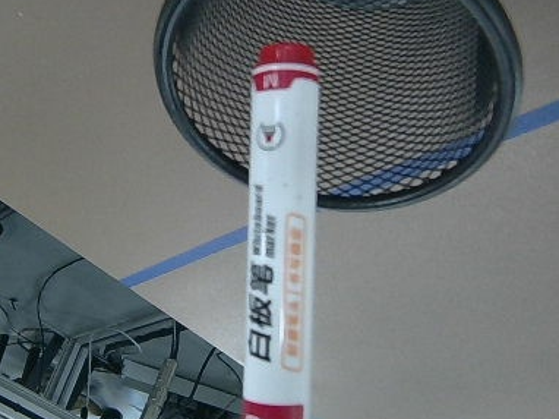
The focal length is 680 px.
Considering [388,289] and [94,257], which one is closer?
[388,289]

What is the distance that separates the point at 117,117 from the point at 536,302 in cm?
26.7

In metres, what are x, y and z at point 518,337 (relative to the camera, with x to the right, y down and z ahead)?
(0.153, 0.082, 0.451)

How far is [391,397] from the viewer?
564mm

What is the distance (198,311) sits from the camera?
52.1 cm

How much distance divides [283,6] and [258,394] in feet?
0.549

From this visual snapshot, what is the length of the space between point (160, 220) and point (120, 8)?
0.534 feet

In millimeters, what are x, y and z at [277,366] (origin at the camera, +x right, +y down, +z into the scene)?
(0, 30, 132)

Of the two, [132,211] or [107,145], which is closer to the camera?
[107,145]

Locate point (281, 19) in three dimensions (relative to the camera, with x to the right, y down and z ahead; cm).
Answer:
(0.1, -7.1, 25.5)

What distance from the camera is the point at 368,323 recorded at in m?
0.478

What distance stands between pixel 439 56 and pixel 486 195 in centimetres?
14.4

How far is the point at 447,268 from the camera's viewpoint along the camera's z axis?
410mm

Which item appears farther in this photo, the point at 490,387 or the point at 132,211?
the point at 490,387

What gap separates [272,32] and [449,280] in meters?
0.225

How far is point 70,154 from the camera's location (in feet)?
1.322

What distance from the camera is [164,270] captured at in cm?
48.5

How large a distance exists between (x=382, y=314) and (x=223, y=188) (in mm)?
148

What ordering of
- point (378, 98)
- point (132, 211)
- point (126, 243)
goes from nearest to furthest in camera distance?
1. point (378, 98)
2. point (132, 211)
3. point (126, 243)

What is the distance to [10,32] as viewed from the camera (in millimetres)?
335

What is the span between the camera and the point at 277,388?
13.2 centimetres

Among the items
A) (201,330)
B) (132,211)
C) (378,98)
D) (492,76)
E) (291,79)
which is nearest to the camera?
(291,79)

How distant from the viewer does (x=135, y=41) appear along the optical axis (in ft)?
1.060
